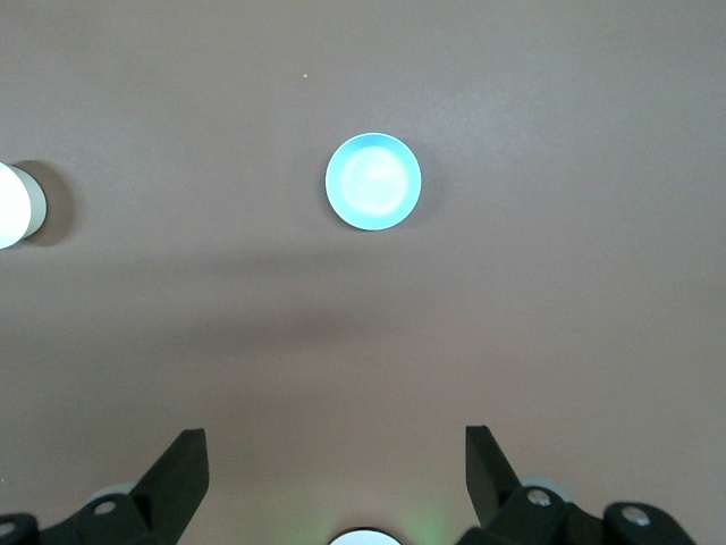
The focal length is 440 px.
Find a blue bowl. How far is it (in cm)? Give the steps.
Pixel: (372, 182)
Edge pixels: (373, 133), (373, 231)
Size in pixels = 231 - 133 = 98 px
Physical size: about 12.3 cm
Depth = focal length * physical size / size in pixels = 440 * 12.3 / 98 = 55.2 cm
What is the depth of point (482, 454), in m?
0.126
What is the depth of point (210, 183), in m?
0.601
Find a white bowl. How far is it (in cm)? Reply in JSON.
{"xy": [9, 203], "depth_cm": 56.1}
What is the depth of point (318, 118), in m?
0.580
